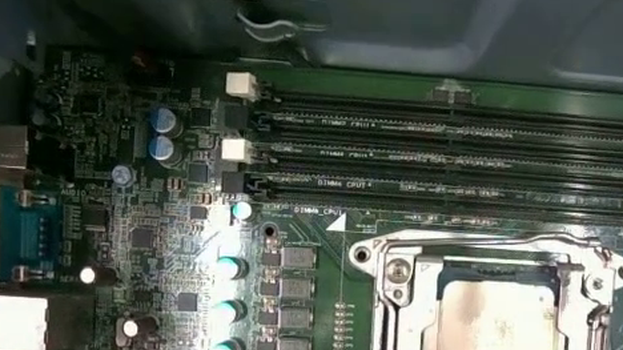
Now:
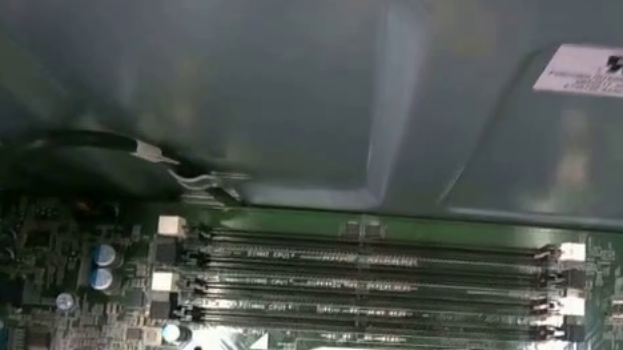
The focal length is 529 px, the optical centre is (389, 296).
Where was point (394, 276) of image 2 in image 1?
[487, 150]
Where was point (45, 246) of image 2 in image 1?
[94, 112]
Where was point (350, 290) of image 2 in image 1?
[438, 166]
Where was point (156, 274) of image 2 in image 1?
[226, 141]
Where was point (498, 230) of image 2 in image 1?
[604, 100]
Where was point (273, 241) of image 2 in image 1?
[351, 108]
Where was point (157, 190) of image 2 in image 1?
[217, 47]
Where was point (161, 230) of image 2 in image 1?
[230, 90]
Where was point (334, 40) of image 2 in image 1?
out of view
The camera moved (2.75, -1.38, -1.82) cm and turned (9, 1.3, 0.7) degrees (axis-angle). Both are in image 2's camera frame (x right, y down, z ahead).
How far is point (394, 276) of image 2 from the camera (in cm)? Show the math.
Match in image 1: (487, 150)
Lens distortion: small
Corrected for the turn = (487, 150) rotated by (-9, -1.3, -0.7) degrees = (471, 236)
Shift in x = 471 - 394 = 77 px
Pixels from centre = 471 - 389 = 82 px
Depth = (focal length × move right - pixels from centre × move ahead) / shift = (529 × 2.75 - 82 × (-1.82)) / 77 = (1454.75 - (-149.24)) / 77 = 1603.99 / 77 = 20.8 cm
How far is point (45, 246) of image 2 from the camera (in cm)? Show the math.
Match in image 1: (94, 112)
Lens distortion: small
Corrected for the turn = (94, 112) rotated by (-9, -1.3, -0.7) degrees = (89, 203)
Shift in x = 89 - 45 = 44 px
Pixels from centre = 89 - 389 = -300 px
Depth = (focal length × move right - pixels from centre × move ahead) / shift = (529 × 2.75 - (-300) × (-1.82)) / 44 = (1454.75 - 546) / 44 = 908.75 / 44 = 20.7 cm
